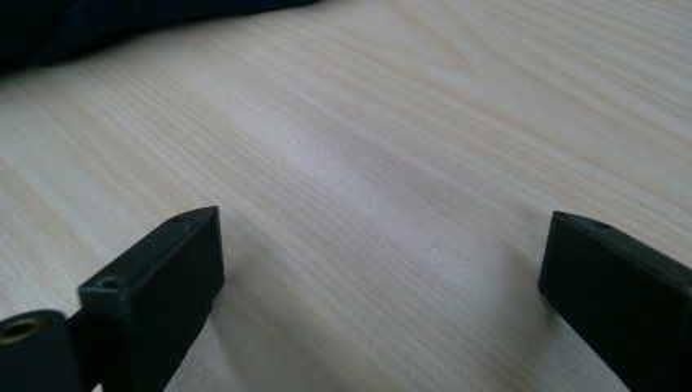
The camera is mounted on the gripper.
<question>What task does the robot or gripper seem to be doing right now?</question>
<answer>No clear task is visible, as the open gripper is just over a bare part of the surface with nothing between its jaws.</answer>
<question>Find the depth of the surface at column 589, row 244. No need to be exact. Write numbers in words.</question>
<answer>seventy-one millimetres</answer>
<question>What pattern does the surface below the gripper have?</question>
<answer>Pale wood grain with fine streaks</answer>
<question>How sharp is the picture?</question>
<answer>Somewhat soft and grainy</answer>
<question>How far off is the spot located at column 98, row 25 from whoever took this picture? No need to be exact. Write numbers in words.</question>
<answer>one hundred thirty-seven millimetres</answer>
